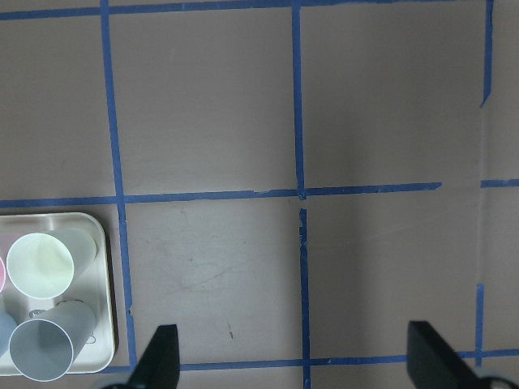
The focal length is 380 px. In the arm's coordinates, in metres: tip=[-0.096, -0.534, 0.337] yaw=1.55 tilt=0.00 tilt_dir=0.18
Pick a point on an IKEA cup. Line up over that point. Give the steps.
IKEA cup: pixel (47, 342)
Going straight down, the gripper lands at: (271, 211)
Offset right in the picture ≈ -0.279 m
Offset up in the picture ≈ -0.155 m
Picture right, in the arm's axes = (cos(yaw), sin(yaw)) = (cos(1.55), sin(1.55)) = (0.021, 1.000)
Picture up, in the arm's axes = (-sin(yaw), cos(yaw)) = (-1.000, 0.021)
Move = offset right × picture right + offset up × picture up = -0.279 × (0.021, 1.000) + (-0.155) × (-1.000, 0.021) = (0.149, -0.282) m
Goal = tip + move = (-0.096, -0.534) + (0.149, -0.282) = (0.053, -0.816) m
Length of the move = √(0.149² + (-0.282)²) = 0.319 m
Lined up before the move (within 0.02 m)? 0.319 ≥ 0.02, so no
